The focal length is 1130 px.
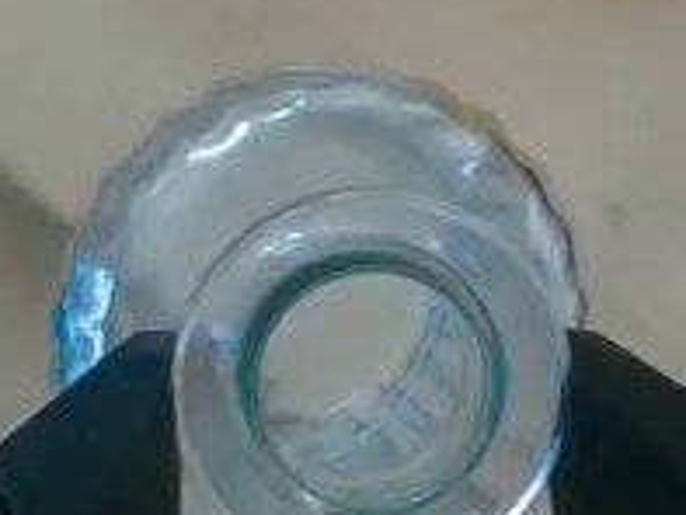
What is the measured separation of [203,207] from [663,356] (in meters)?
0.169

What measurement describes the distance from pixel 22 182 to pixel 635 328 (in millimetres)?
138

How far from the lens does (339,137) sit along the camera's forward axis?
11.8cm

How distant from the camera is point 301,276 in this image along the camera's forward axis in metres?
0.106

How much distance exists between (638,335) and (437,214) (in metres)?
0.160

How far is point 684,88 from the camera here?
26.8 centimetres

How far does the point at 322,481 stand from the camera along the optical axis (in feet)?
0.341

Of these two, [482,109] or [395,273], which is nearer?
[395,273]

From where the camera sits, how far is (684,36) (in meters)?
0.270

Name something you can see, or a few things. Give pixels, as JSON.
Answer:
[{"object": "clear vase", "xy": [332, 367]}]

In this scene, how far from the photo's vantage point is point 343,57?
0.806 ft

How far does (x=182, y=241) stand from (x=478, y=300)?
0.102 ft

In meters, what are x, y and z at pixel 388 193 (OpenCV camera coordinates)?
(0.004, -0.006, 0.112)

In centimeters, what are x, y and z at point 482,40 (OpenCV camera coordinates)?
(3.1, -4.9, 25.5)

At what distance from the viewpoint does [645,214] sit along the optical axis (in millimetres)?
262

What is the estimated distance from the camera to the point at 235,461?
10.3 centimetres
